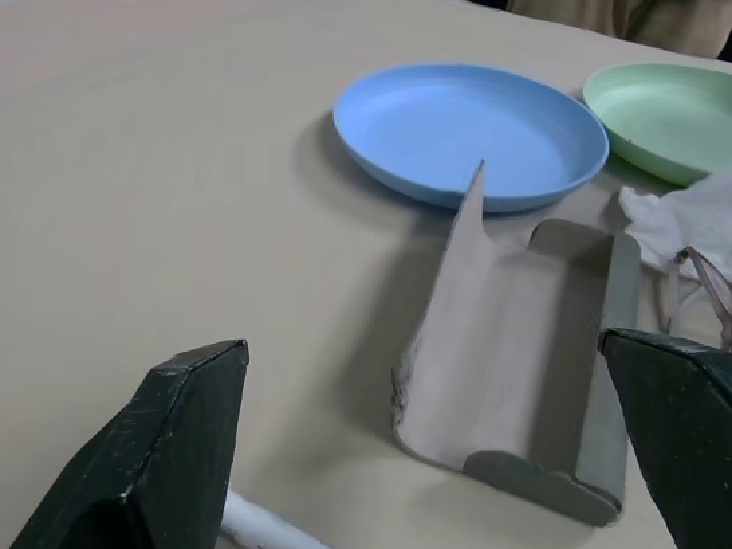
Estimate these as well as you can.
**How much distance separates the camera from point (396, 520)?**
18.4 cm

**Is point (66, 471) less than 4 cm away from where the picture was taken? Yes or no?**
No

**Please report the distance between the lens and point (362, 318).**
25.5 cm

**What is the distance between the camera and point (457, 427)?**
21.1 cm

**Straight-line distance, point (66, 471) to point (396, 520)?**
14.6 cm

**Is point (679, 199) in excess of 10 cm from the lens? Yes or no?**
Yes

